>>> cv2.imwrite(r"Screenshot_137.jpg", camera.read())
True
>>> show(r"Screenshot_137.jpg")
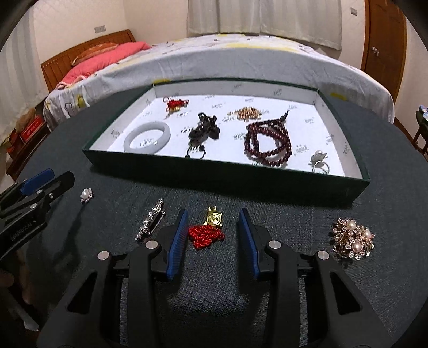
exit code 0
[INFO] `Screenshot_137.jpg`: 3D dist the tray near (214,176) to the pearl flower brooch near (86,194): 0.157 m
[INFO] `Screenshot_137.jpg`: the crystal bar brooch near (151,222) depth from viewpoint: 0.128 m
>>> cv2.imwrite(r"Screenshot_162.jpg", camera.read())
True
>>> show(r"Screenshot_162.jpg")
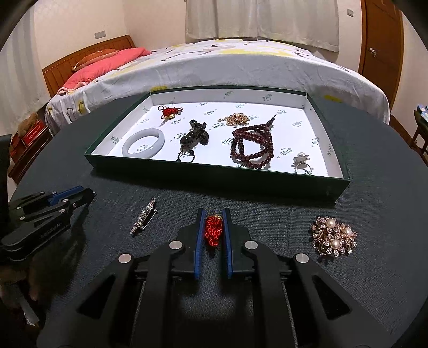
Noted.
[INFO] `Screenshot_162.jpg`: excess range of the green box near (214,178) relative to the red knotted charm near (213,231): 0.038 m
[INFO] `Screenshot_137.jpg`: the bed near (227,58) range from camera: 0.393 m
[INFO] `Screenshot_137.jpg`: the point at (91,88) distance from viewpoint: 0.550 m
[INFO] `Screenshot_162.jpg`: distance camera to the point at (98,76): 0.818 m
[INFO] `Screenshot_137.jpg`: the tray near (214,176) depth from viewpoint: 0.140 m
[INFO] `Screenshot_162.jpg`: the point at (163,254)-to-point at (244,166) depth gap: 0.116 m
